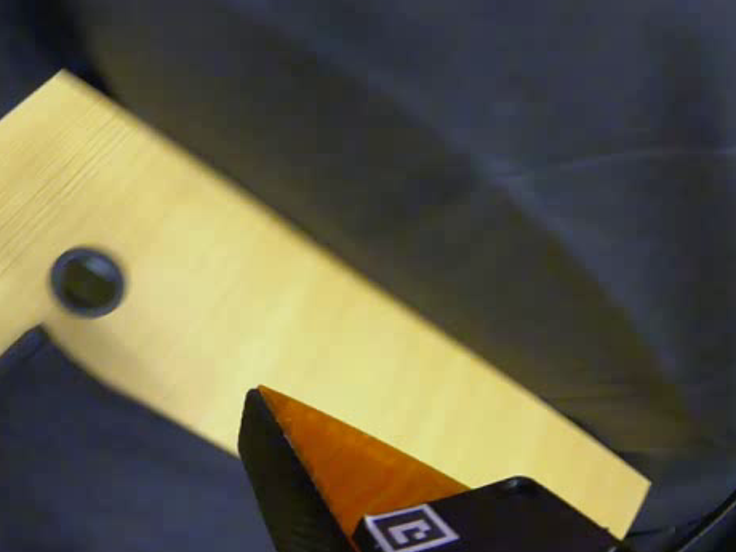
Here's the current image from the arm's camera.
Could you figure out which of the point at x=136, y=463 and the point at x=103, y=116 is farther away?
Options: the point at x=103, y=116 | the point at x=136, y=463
the point at x=103, y=116
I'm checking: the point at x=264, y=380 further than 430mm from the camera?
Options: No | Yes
No
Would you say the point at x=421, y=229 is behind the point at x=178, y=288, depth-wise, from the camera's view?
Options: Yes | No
Yes
